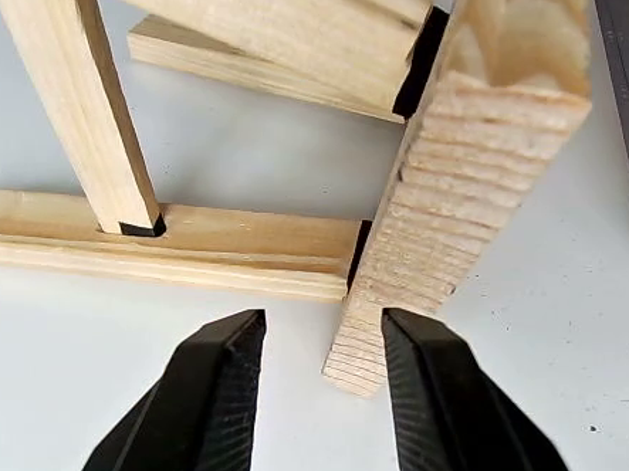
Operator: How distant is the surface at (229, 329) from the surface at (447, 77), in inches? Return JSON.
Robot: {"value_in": 2.3}
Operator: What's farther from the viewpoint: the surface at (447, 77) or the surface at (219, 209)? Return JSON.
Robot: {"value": "surface at (219, 209)"}
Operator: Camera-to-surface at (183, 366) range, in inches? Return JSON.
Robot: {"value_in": 2.6}
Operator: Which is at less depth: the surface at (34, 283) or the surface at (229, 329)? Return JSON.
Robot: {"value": "surface at (229, 329)"}
